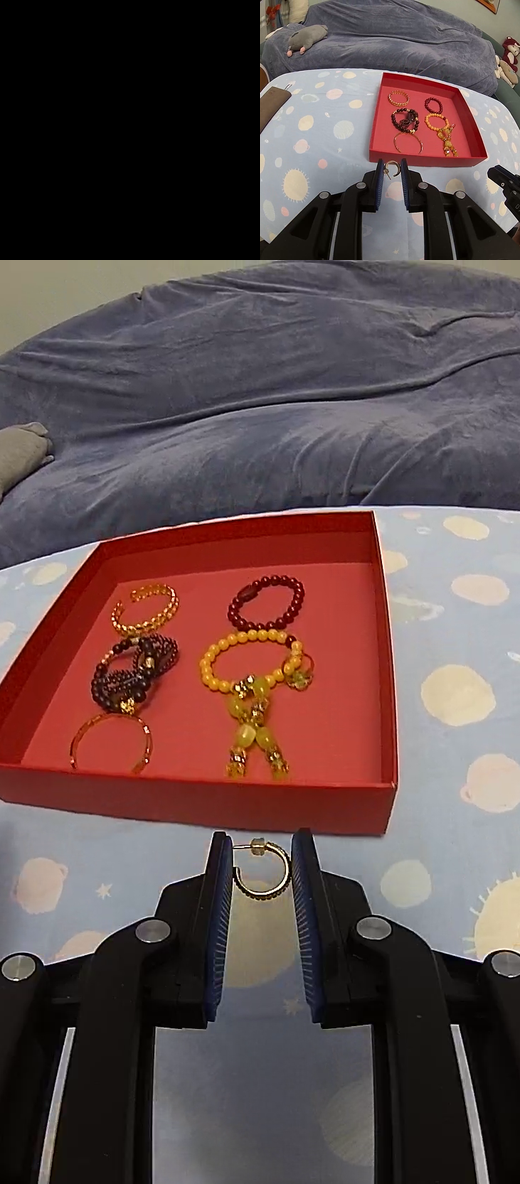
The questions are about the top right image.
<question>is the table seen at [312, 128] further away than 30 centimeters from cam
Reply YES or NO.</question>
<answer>NO</answer>
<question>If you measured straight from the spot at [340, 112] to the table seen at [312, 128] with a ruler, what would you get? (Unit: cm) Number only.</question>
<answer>8.0</answer>
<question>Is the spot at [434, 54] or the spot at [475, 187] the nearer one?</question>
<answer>spot at [475, 187]</answer>
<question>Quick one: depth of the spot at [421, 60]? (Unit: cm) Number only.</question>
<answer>75.3</answer>
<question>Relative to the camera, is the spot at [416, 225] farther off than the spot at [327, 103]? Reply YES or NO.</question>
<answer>NO</answer>
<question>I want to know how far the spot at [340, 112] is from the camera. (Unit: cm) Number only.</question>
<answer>27.9</answer>
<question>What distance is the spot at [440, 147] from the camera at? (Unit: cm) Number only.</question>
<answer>25.6</answer>
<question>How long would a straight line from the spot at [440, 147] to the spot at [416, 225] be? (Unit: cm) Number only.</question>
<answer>17.0</answer>
